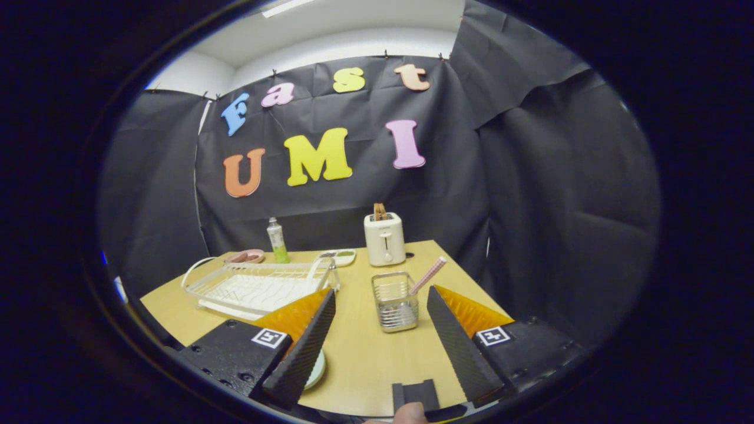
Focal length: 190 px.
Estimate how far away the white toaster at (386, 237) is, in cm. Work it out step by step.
Actual size ≈ 12.4 cm
Edges: (365, 240), (403, 236)
Apparent size = sqrt((403 - 365)^2 + (240 - 236)^2) = 38 px
Depth = focal length * actual size / apparent size = 190 * 12.4 / 38 = 62.0 cm
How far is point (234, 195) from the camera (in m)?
0.835
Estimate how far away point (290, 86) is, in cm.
74.0
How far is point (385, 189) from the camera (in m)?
0.862
